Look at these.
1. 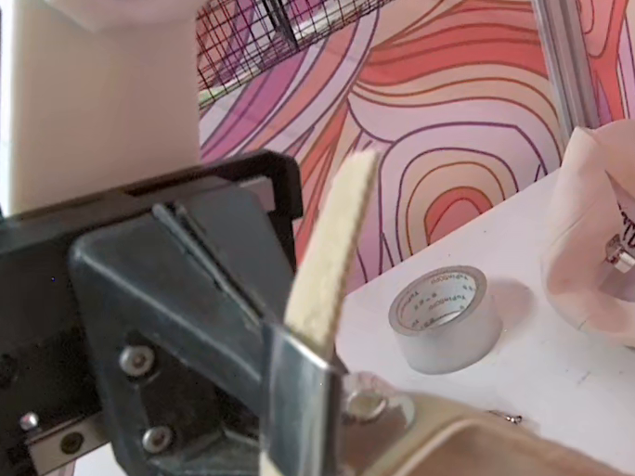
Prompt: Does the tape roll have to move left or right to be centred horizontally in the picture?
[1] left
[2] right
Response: 1

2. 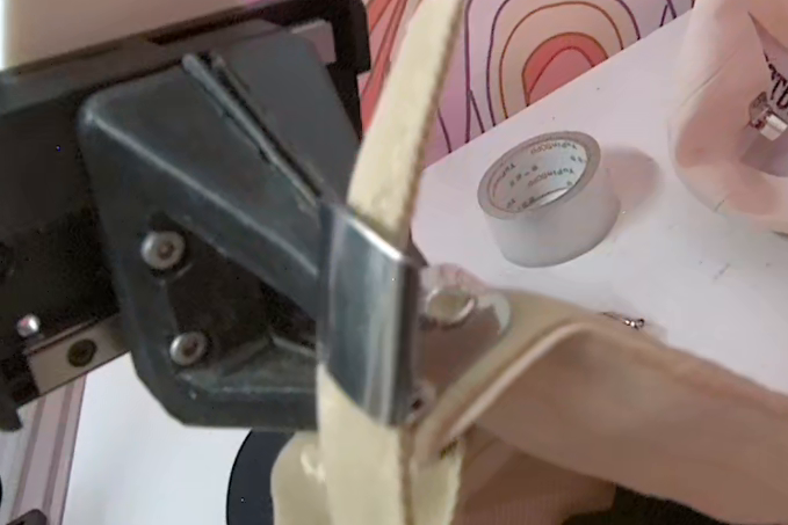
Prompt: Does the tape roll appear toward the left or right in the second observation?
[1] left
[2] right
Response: 2

